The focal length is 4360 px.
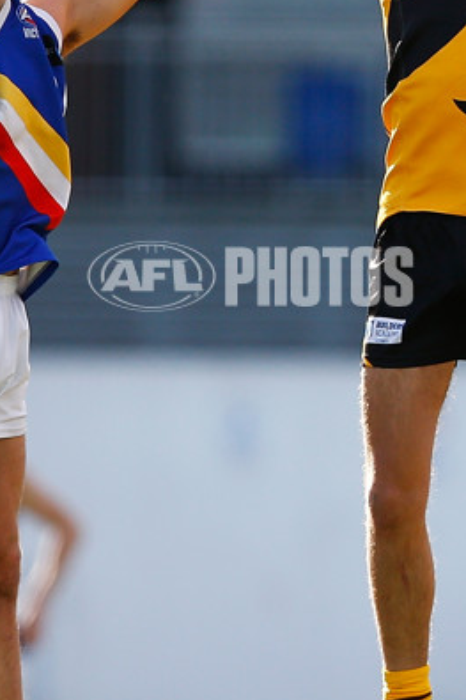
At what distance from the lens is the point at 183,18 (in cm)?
3040

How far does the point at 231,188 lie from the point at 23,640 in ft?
33.6

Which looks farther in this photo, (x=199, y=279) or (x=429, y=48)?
(x=199, y=279)

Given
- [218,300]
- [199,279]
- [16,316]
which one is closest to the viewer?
[16,316]

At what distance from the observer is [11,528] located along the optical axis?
11215mm

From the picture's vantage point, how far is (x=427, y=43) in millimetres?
11665

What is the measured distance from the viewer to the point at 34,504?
16.3m

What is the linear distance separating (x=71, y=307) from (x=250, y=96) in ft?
8.25

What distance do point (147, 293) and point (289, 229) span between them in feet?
35.7

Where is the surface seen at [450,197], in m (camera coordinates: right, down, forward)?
(0.58, -0.40, 11.52)

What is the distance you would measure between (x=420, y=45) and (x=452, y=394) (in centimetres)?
1576

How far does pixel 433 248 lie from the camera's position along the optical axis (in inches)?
454

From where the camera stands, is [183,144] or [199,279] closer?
[199,279]

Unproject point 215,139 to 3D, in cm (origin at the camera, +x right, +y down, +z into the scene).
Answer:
(-12, -142, 2936)

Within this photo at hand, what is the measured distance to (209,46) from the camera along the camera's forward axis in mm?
28706

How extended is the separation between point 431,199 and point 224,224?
50.1 ft

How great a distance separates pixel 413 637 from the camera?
1177 centimetres

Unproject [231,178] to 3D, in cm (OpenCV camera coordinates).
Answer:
(-1, -110, 2797)

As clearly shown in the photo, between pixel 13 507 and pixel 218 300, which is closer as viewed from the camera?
pixel 13 507

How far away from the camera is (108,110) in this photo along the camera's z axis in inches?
1107

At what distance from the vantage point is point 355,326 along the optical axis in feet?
90.4

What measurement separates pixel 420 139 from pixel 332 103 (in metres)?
17.1

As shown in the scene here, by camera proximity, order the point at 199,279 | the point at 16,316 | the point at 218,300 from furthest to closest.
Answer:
1. the point at 218,300
2. the point at 199,279
3. the point at 16,316
